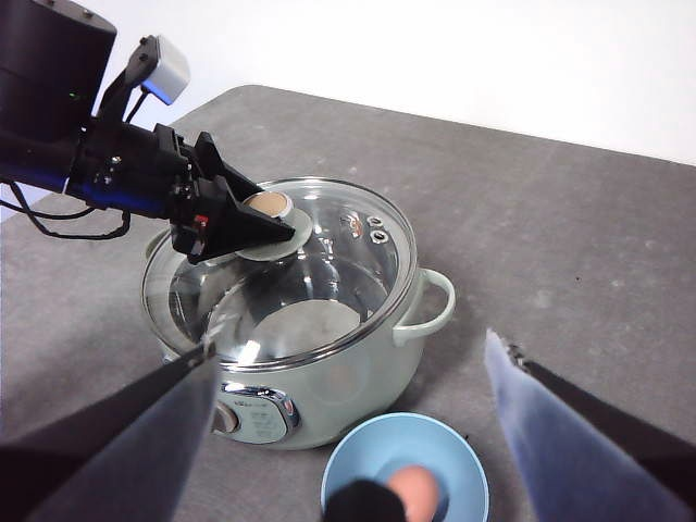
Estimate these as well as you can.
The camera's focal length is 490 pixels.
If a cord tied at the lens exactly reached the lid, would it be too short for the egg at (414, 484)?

No

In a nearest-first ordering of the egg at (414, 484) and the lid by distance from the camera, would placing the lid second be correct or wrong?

Correct

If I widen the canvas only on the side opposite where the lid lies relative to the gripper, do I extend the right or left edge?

Right

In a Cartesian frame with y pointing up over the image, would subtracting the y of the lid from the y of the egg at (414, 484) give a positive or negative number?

Negative

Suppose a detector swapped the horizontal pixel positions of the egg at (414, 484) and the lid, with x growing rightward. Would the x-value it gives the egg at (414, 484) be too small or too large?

Too small

